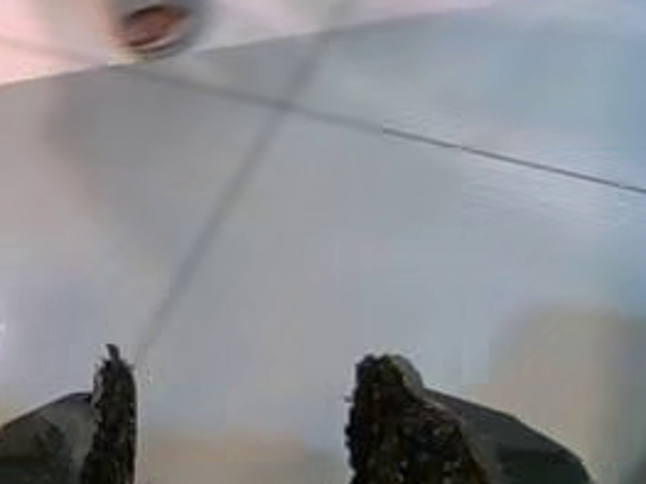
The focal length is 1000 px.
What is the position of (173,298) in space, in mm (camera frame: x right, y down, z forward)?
(-142, 54, 945)

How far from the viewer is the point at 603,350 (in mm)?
922

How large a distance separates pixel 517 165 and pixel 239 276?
1.036 ft

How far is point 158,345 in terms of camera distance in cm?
90.9

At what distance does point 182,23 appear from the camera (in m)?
1.201

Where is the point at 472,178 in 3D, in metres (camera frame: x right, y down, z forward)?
(0.148, -0.062, 1.069)

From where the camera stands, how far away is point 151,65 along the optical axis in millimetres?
1181

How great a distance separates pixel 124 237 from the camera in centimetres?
99.7

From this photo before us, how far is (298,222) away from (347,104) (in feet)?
0.613

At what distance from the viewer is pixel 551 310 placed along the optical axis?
951 mm

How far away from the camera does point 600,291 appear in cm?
96.9

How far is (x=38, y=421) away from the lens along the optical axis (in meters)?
0.083

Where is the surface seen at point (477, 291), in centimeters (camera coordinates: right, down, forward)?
(13.9, 4.7, 96.4)

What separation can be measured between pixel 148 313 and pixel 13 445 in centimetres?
86.5

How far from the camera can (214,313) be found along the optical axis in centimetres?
93.6
